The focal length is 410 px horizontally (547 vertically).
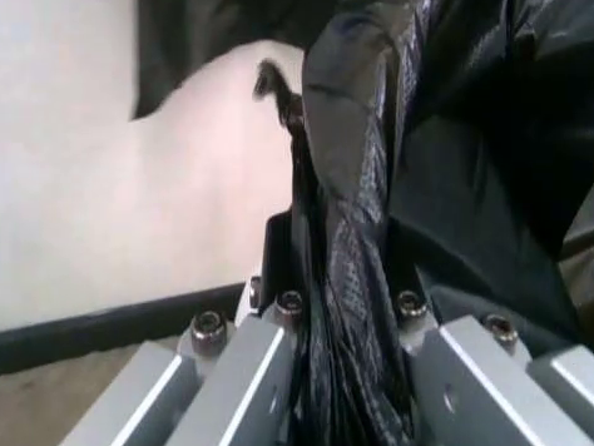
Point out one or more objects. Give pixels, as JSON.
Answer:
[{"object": "wrinkled film", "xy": [347, 317]}]

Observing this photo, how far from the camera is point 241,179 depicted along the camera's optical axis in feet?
1.505

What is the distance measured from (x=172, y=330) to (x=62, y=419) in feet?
0.470

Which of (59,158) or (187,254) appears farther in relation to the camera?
(187,254)

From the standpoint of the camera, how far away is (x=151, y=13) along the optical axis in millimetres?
239

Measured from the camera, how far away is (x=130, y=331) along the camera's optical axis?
508 mm

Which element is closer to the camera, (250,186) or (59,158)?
(59,158)

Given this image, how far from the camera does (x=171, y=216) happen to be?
44.6 centimetres

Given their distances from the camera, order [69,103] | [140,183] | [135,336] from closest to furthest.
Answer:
[69,103] < [140,183] < [135,336]

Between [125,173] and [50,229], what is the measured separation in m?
0.086

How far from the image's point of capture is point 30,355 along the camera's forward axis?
18.11 inches

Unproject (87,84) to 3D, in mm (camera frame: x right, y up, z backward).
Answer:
(-179, 88, -337)

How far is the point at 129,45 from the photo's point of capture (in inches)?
13.24

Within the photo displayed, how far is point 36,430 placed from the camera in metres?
0.431

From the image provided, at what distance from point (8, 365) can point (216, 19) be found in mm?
385

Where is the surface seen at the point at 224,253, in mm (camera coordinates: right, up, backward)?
(-91, -29, -508)

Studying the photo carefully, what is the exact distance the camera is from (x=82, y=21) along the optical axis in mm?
310

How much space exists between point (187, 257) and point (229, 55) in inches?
7.78
